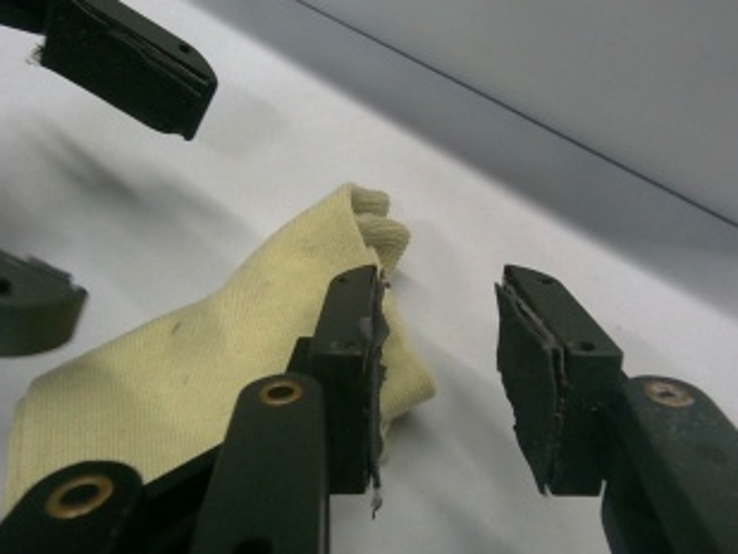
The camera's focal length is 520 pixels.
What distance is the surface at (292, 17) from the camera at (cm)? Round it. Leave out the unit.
23
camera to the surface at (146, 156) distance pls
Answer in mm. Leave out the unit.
190
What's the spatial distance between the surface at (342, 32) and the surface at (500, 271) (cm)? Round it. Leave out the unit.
13
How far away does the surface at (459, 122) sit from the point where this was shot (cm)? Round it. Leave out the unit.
18
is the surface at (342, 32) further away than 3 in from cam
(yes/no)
Yes.
